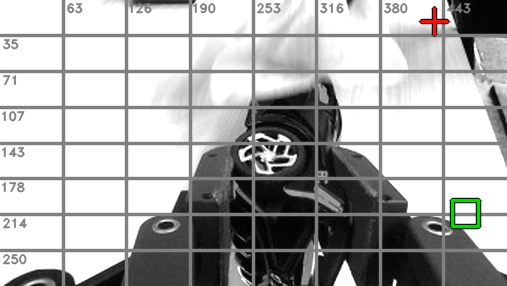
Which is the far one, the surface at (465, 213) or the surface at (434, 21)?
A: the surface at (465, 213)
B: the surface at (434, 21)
B
